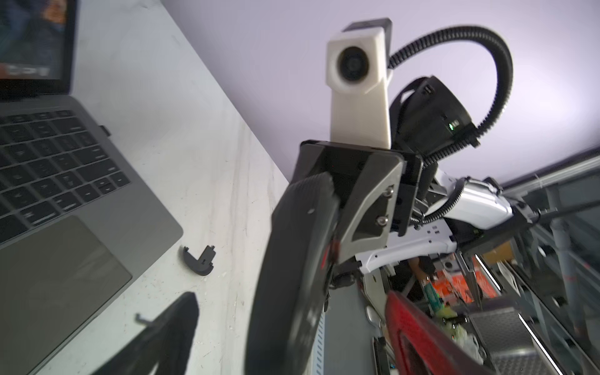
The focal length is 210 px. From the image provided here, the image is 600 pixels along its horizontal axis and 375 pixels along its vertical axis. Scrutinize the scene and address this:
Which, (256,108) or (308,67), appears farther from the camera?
(256,108)

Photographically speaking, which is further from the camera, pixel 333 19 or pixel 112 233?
pixel 333 19

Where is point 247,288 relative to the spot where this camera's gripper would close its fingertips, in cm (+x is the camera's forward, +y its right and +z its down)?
(29.3, -8.7, 12.9)

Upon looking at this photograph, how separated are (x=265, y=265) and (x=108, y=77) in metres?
0.424

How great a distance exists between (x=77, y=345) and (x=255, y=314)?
23.5 centimetres

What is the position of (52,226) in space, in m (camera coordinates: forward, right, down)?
(0.205, -0.237, 0.038)

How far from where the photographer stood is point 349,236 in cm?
12.1

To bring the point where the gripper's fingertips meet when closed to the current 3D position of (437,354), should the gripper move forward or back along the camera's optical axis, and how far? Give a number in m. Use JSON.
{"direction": "back", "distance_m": 0.030}

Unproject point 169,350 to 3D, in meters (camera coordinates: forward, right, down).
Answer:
(0.078, -0.047, 0.058)

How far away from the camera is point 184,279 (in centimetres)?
29.9

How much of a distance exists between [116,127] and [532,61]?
893mm

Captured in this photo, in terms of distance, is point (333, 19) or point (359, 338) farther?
point (359, 338)

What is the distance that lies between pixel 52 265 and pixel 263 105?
22.13 inches

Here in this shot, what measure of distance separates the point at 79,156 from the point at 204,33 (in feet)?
1.629

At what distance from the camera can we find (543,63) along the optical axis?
0.512 meters

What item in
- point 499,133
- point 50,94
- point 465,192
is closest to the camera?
point 50,94

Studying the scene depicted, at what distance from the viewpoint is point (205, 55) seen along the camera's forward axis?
61.0 cm

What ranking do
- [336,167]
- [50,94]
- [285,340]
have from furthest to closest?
[50,94] → [336,167] → [285,340]

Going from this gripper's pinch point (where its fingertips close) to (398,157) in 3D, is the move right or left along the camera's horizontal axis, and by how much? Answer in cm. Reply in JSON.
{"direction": "right", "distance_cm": 7.1}

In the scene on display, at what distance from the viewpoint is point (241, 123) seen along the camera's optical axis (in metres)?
0.648

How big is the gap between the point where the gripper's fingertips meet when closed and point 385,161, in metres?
0.101

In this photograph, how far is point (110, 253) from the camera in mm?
234

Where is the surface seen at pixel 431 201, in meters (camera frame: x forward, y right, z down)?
(0.291, 0.188, 0.021)

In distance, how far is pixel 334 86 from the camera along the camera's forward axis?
15.0 centimetres

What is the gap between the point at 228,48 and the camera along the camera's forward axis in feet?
1.955

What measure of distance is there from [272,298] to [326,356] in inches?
21.32

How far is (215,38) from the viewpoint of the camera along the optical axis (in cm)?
58.9
